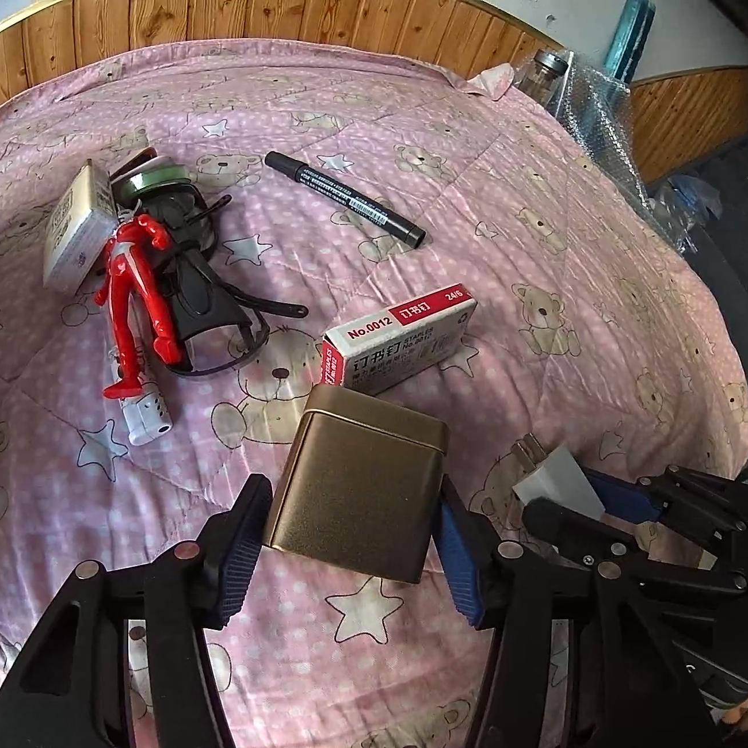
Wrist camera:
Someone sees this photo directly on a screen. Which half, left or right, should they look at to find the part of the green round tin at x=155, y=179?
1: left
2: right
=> 1
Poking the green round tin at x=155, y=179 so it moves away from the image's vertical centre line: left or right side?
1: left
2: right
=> 2
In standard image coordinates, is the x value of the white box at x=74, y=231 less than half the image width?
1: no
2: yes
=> 2
